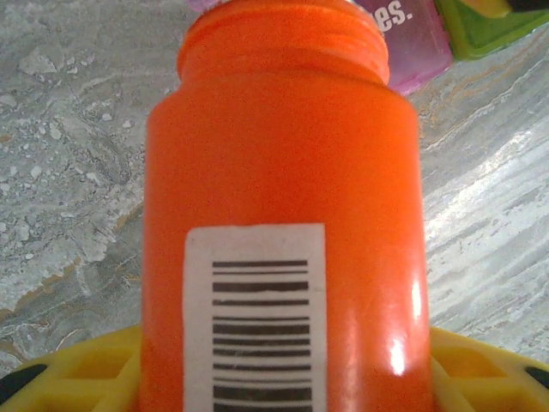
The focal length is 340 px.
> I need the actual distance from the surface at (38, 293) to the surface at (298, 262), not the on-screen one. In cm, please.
12.0 centimetres
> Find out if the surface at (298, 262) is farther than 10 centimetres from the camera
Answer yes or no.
No
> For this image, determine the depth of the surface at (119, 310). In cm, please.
12.7 centimetres
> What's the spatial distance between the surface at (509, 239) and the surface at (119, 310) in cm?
14.9 centimetres
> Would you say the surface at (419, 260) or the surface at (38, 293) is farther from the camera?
The surface at (38, 293)
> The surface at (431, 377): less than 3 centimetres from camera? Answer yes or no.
No
